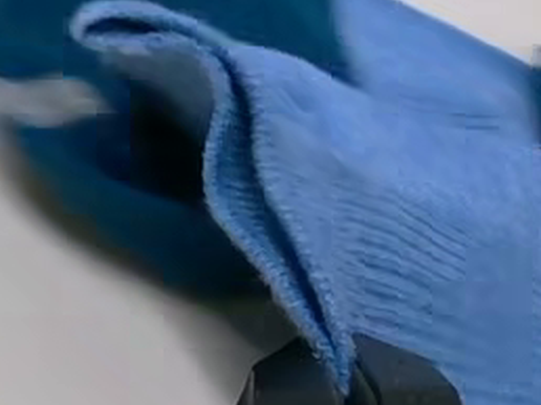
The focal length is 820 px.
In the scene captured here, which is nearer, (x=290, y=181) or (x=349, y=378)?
(x=349, y=378)

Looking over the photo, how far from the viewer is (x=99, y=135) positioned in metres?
0.13

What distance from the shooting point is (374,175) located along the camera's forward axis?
0.14 m

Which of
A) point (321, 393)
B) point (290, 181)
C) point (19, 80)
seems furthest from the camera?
point (19, 80)

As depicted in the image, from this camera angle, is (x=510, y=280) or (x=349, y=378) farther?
(x=510, y=280)

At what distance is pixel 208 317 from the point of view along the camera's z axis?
0.13 meters

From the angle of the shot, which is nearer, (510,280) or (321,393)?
(321,393)

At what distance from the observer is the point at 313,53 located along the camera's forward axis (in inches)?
7.38

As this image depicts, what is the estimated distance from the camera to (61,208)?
0.439 ft

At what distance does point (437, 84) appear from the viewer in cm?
21.0

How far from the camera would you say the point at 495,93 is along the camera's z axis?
0.715 feet

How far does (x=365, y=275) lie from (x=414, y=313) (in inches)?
0.42

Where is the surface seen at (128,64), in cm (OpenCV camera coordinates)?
(-2.1, -2.0, 12.1)

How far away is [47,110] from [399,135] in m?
0.07

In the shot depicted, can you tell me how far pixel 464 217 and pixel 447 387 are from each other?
0.261 ft

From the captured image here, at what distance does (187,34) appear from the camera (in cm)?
11.4

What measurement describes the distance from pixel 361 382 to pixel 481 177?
0.330 ft

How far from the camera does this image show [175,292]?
0.13 m

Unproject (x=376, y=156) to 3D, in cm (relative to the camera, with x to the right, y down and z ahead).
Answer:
(1.9, -0.8, 15.2)

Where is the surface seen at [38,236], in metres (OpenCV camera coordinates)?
(-0.037, 0.005, 0.128)

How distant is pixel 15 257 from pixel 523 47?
199 millimetres

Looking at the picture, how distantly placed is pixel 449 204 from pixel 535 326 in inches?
1.06

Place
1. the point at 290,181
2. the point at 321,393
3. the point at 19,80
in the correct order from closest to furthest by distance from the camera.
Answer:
the point at 321,393 → the point at 290,181 → the point at 19,80
